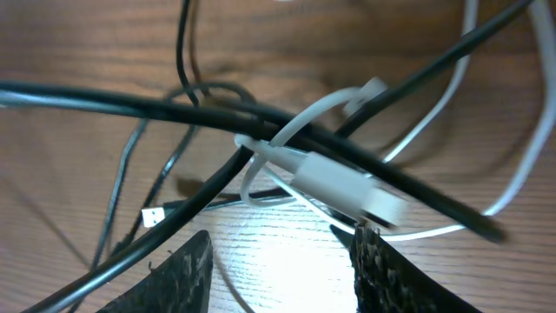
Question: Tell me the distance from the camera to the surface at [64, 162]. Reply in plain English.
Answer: 231 mm from the camera.

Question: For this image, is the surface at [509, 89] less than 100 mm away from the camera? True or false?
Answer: false

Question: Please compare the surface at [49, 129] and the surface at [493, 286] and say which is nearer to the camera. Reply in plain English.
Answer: Looks like the surface at [493, 286].

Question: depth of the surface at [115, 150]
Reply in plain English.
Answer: The depth is 216 mm.

